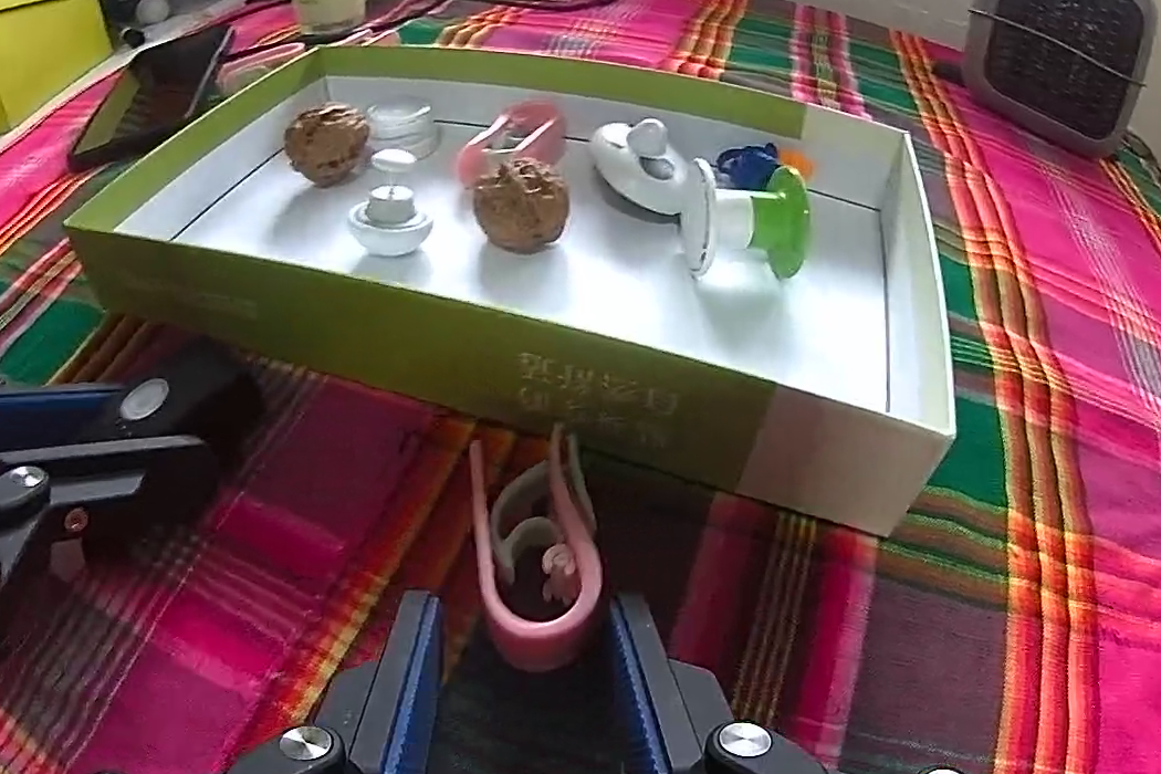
1. If I'm looking through this camera, how far away is the pink clip @ x=535, y=646? Measure in centimeters. Digits only.
11.4
2. Could you estimate how far the white knob @ x=646, y=136 is from the camera? Measure in centimeters. Digits only.
19.8
3. Grasp planning: width of the walnut @ x=523, y=201? Measure in centimeters. Digits only.
2.8
